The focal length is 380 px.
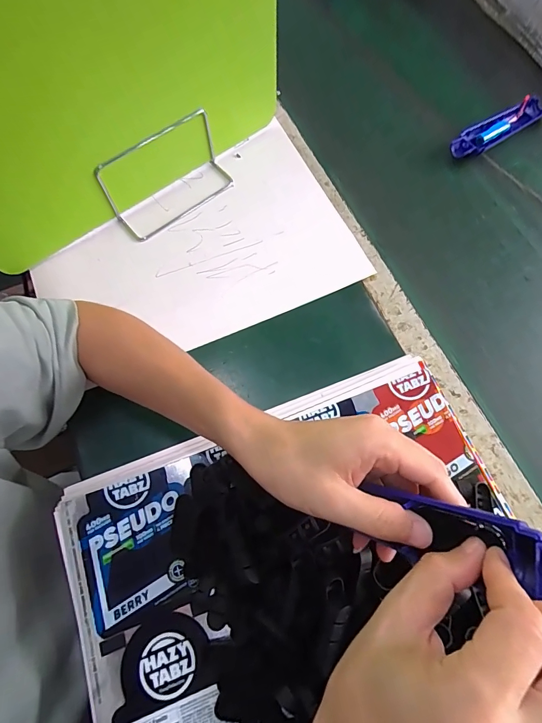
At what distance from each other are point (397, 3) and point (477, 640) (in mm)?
964

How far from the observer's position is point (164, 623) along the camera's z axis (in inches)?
12.35

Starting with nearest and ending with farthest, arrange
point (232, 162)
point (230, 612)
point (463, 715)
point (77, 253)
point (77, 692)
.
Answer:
point (463, 715)
point (230, 612)
point (77, 692)
point (77, 253)
point (232, 162)

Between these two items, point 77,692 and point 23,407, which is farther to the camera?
point 77,692

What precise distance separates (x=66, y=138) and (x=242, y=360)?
0.260 metres

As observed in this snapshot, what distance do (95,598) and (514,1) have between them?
957mm

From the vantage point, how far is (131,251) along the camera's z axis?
0.465m

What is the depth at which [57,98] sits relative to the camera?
0.282 meters

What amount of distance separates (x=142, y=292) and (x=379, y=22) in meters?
0.717

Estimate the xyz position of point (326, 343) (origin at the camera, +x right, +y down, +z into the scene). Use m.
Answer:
(0.061, -0.020, 0.416)

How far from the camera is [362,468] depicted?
0.228 m

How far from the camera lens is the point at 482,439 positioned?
0.377 m

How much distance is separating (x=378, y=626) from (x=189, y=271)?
0.385 metres

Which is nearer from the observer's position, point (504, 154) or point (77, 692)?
point (77, 692)

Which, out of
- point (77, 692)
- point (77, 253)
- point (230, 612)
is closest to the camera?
point (230, 612)

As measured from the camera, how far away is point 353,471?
0.748 feet

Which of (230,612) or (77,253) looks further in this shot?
(77,253)

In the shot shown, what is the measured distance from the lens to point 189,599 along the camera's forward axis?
0.320 meters

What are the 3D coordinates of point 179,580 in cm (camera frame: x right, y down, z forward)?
(-7.8, 18.7, 32.6)

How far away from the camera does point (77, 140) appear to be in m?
0.349

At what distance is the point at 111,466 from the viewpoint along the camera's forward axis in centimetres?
37.1

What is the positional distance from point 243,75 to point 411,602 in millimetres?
562

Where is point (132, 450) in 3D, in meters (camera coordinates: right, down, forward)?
(-0.138, 0.089, 0.380)
